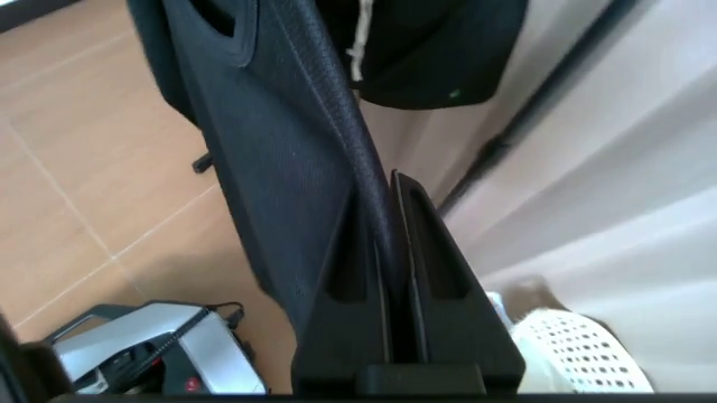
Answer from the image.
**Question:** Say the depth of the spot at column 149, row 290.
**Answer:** About 1106 millimeters.

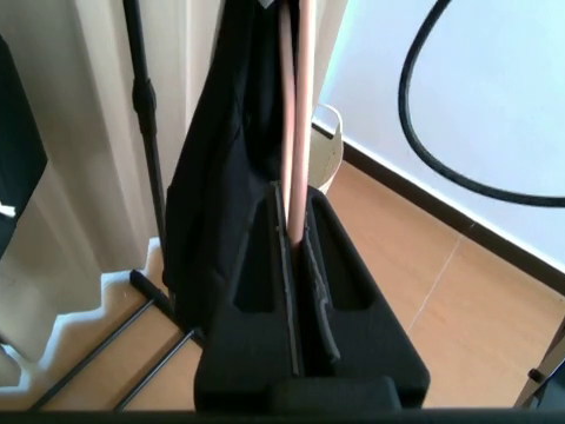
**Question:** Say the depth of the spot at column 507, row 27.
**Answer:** About 1096 millimeters.

